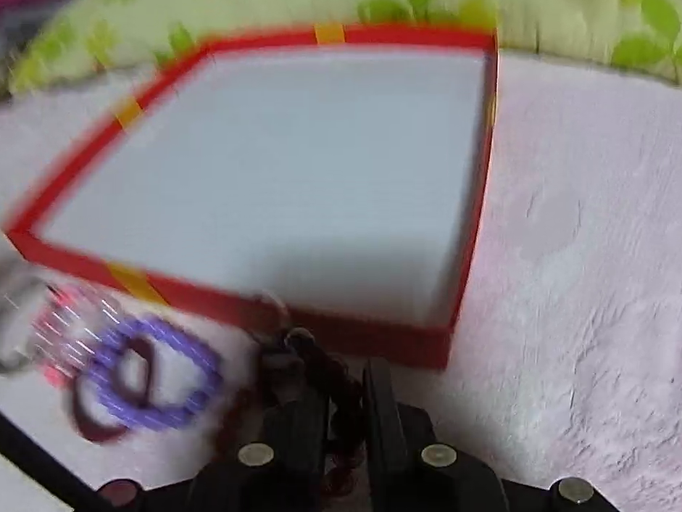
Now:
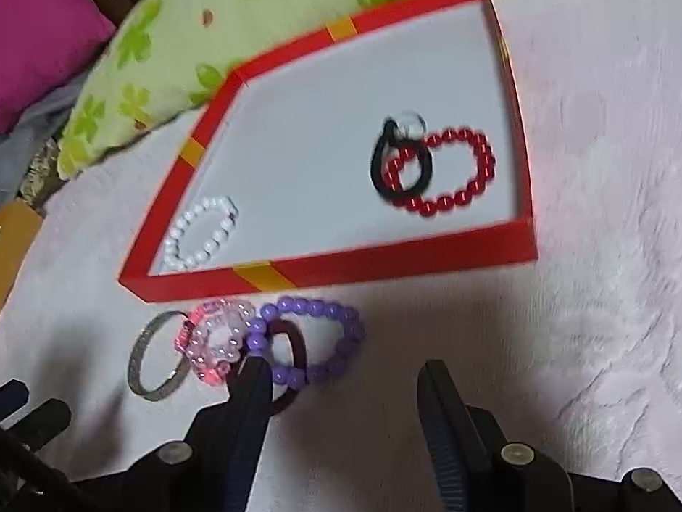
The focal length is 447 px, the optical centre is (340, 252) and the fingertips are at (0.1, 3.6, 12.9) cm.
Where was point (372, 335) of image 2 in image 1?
[228, 398]
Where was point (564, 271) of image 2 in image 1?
[469, 397]
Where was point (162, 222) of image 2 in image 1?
[65, 178]
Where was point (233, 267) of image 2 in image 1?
[107, 261]
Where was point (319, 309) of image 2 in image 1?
[182, 344]
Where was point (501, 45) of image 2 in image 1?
[490, 108]
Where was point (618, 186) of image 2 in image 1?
[567, 312]
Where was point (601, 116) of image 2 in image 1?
[574, 223]
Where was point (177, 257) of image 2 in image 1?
[69, 223]
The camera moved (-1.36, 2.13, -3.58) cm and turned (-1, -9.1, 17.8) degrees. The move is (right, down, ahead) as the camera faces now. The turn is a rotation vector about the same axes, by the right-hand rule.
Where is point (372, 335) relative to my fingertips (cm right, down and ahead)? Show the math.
Match in image 1: (228, 398)
Lens distortion: too large to triangulate
Depth ≈ 20.8 cm
Right of the camera = (x − centre x) × depth ÷ focal length = (372 − 340) × 20.8 ÷ 447 = 1.5 cm
Down from the camera = (y − centre y) × depth ÷ focal length = (335 − 252) × 20.8 ÷ 447 = 3.9 cm
Offset = (right, down, depth) − fingertips = (1.5, 3.9, 20.8) − (0.1, 3.6, 12.9) = (1.4, 0.3, 7.9) cm
Would the fingertips close on that exact spot? no
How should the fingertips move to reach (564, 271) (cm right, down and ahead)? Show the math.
Match in image 1: (469, 397)
Lens distortion: noticeable, but triangulation still works here
Without the rotation = (469, 397) rotated by (1, 9.1, -17.8) degrees = (589, 338)
Parallax in y = 338 − 271 = 67 px
Pixels from centre = 338 − 252 = 86 px
Depth = (focal length × move down − pixels from centre × move ahead) ÷ parallax = (447 × 2.13 − 86 × (-3.58)) ÷ 67 = (952.11 − (-307.88)) ÷ 67 = 1259.99 ÷ 67 = 18.8 cm
Right of the camera ≈ 10.4 cm
Down from the camera ≈ 0.9 cm
Offset = (right, down, depth) − fingertips = (10.4, 0.9, 18.8) − (0.1, 3.6, 12.9) = (10.3, -2.7, 5.9) cm
Would the fingertips close on that exact spot? no
